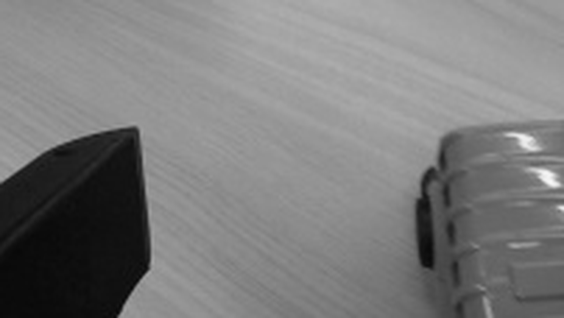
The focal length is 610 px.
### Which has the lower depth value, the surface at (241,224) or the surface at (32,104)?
The surface at (241,224)

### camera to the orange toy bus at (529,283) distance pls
About 10.5 centimetres

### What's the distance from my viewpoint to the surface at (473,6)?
About 17.3 centimetres

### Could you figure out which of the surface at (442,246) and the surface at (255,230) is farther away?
The surface at (255,230)

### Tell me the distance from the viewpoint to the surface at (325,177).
About 15.9 centimetres

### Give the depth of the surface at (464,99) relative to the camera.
About 16.1 centimetres

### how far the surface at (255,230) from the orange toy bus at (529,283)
About 7.2 centimetres

